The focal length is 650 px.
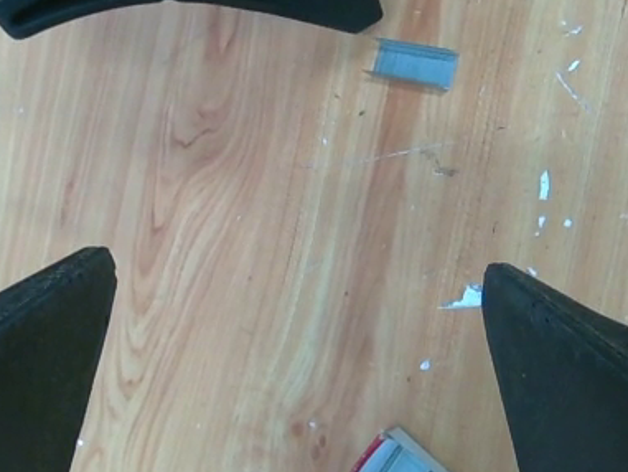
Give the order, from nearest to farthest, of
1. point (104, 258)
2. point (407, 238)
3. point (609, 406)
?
point (609, 406) < point (104, 258) < point (407, 238)

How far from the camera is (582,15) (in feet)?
0.64

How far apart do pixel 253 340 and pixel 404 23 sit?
0.442ft

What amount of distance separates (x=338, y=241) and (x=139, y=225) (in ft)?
0.35

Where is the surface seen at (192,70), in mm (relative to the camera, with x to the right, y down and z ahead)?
(-55, -75, 285)

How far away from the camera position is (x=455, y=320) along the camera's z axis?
0.705 feet

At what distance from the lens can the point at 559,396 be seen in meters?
0.11

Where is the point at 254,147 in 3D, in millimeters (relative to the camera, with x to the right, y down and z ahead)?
(-24, -37, 264)

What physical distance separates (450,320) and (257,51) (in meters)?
0.13

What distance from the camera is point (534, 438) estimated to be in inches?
4.66

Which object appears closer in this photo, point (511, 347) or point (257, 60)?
point (511, 347)

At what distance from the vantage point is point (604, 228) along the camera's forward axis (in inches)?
7.52

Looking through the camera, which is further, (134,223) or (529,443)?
(134,223)

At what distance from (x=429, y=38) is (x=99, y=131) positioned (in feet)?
0.58

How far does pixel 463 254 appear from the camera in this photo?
8.42 inches

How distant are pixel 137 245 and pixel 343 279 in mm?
111

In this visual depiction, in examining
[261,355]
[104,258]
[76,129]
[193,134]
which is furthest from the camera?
[76,129]

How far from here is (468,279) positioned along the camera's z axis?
213 mm

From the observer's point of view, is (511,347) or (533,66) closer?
(511,347)

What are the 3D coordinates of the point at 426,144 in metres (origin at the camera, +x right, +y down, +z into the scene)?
(0.039, -0.032, 0.223)

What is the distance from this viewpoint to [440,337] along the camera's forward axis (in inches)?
8.55

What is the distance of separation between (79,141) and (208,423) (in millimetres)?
158

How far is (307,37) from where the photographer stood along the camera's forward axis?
252 mm
